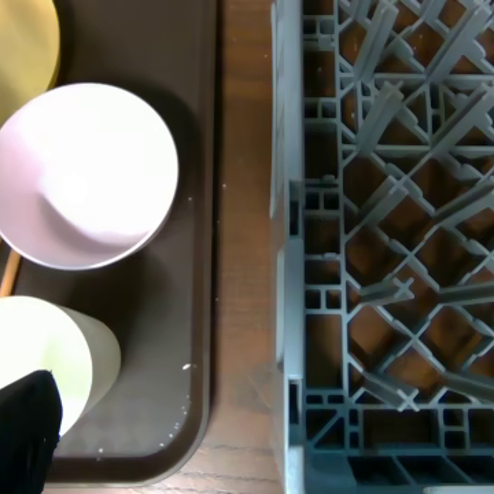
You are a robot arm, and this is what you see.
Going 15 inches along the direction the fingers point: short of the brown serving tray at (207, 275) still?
no

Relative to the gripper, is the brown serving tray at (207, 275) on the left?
yes

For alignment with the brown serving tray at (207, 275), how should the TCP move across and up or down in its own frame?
left: 1.7 inches, down: 2.9 inches

